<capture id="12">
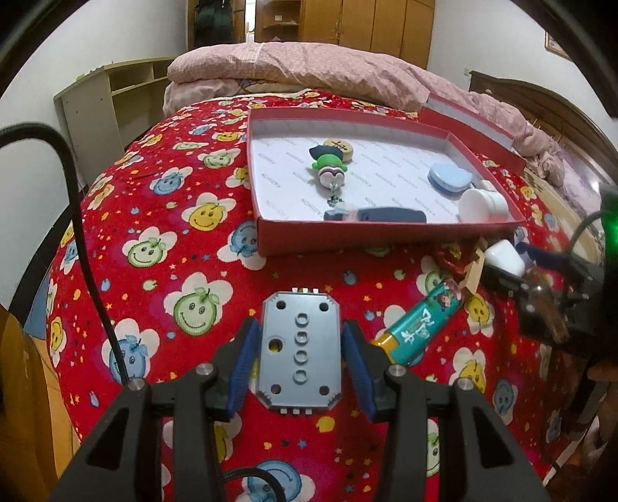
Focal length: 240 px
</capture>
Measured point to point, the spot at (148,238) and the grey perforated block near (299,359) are 132 millimeters apart.
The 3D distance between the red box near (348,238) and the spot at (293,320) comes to 58 millimeters.
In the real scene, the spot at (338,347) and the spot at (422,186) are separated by 187 millimeters, point to point.
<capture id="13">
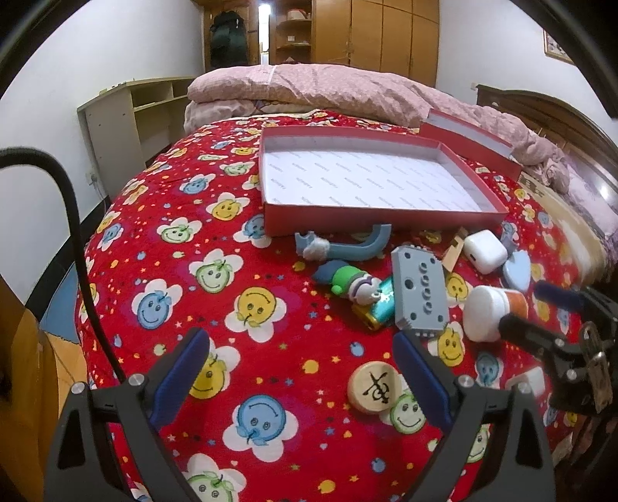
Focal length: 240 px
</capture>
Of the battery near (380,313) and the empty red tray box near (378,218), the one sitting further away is the empty red tray box.
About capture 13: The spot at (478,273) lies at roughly 175 millimeters from the camera.
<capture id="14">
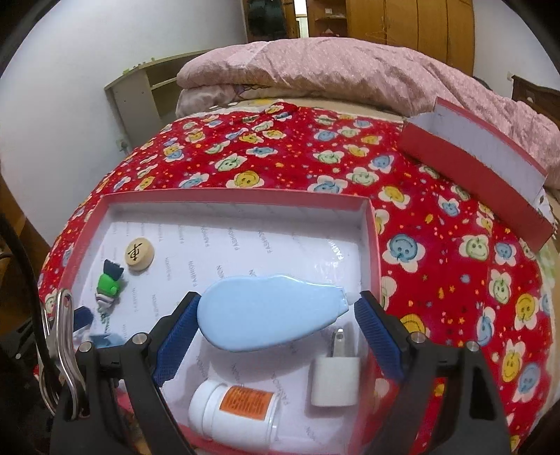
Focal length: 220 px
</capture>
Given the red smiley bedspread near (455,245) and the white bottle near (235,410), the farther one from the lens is the red smiley bedspread.
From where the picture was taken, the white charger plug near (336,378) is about 91 millimeters away.
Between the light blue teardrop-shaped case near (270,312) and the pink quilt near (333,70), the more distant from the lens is the pink quilt.
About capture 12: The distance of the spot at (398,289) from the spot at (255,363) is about 98 millimeters.
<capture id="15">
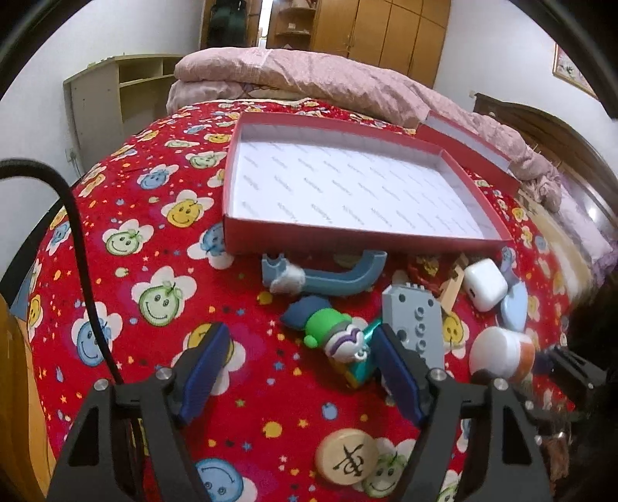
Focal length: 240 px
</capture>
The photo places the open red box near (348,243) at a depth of 143 millimeters.
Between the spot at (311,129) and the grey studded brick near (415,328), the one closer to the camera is the grey studded brick near (415,328).
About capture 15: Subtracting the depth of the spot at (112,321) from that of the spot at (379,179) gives 125 millimeters.
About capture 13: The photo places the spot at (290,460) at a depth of 92 millimeters.
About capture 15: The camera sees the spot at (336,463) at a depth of 78 millimeters.
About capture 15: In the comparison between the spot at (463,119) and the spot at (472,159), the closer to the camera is the spot at (472,159).
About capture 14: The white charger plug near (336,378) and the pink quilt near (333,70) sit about 631 millimeters from each other.
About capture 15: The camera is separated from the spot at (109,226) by 137 millimeters.
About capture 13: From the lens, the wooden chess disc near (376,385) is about 111 millimeters away.
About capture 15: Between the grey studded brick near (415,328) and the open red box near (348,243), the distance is 65 millimeters.
